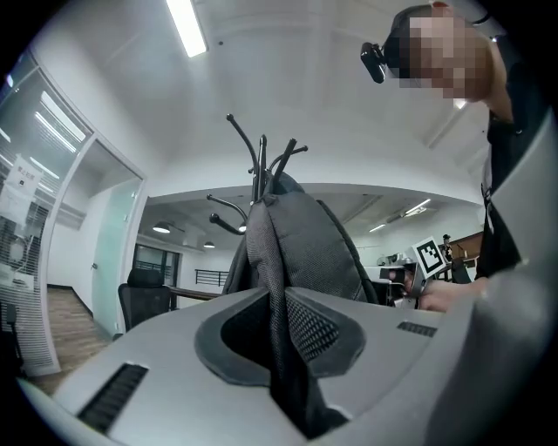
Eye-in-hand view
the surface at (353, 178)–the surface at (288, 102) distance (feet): 6
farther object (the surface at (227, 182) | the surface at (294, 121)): surface at (294, 121)
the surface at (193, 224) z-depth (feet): 15
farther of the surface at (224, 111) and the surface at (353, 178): surface at (224, 111)
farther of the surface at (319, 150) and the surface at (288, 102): surface at (288, 102)
